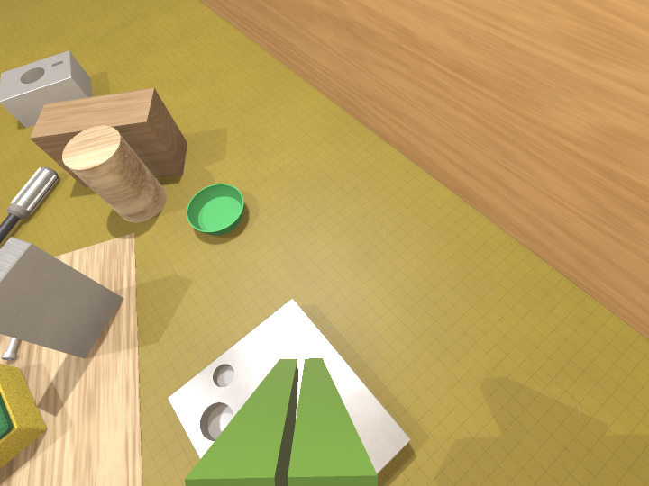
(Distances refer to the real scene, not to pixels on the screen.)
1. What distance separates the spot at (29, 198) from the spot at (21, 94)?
approximately 14.3 centimetres
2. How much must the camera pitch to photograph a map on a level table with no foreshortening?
approximately 29 deg
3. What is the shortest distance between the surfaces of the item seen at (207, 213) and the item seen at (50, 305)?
approximately 8.5 centimetres
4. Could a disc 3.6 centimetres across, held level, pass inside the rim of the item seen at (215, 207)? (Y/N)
Y
